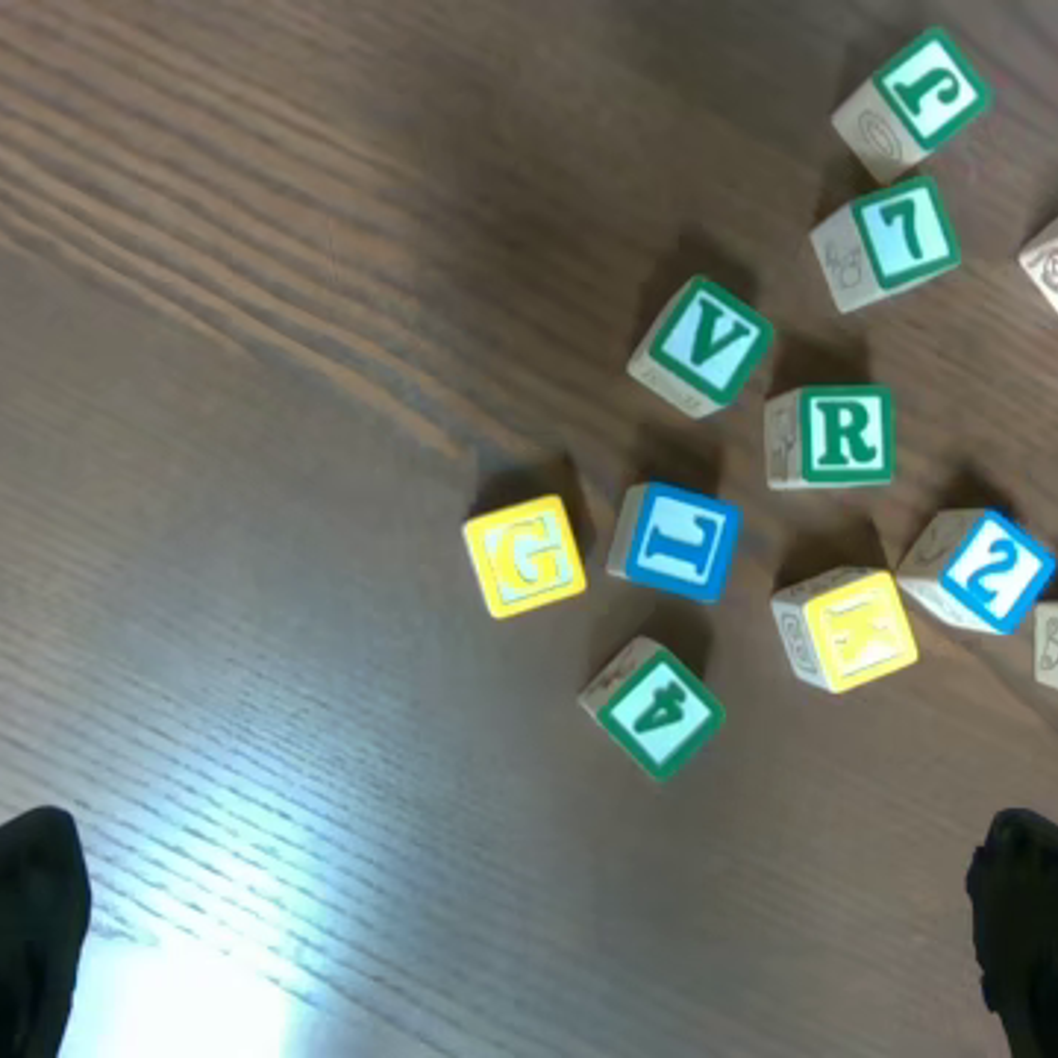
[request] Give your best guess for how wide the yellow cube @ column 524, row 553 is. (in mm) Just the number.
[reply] 30
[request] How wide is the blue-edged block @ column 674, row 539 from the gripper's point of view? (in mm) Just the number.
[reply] 35
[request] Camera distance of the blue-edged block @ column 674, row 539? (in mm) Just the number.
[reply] 286
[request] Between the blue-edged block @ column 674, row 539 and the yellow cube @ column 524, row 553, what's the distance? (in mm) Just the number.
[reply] 45
